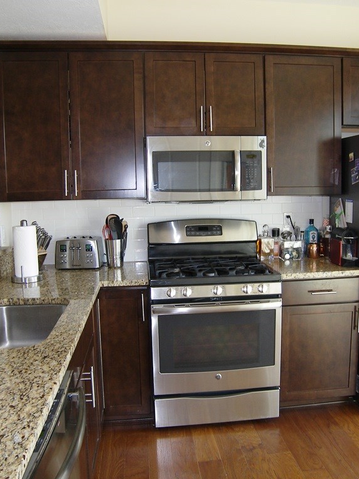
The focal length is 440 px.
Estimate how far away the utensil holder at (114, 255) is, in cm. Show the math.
Edges: (113, 239), (116, 268)
Physical span ≈ 18.9 cm
Apparent span = sqrt((116 - 113)^2 + (268 - 239)^2) = 29 px
Depth = focal length * physical span / apparent span = 440 * 18.9 / 29 = 286.8 cm
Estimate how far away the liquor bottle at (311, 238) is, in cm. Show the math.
Edges: (311, 218), (311, 258)
Physical span ≈ 29.2 cm
Apparent span = 258 - 218 = 40 px
Depth = focal length * physical span / apparent span = 440 * 29.2 / 40 = 321.2 cm
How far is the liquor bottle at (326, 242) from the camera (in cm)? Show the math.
Edges: (326, 224), (323, 256)
Physical span ≈ 23.3 cm
Apparent span = sqrt((326 - 323)^2 + (256 - 224)^2) = 32 px
Depth = focal length * physical span / apparent span = 440 * 23.3 / 32 = 320.4 cm
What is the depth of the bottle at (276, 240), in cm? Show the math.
Edges: (275, 227), (276, 257)
Physical span ≈ 21.4 cm
Apparent span = sqrt((276 - 275)^2 + (257 - 227)^2) = 30 px
Depth = focal length * physical span / apparent span = 440 * 21.4 / 30 = 313.9 cm
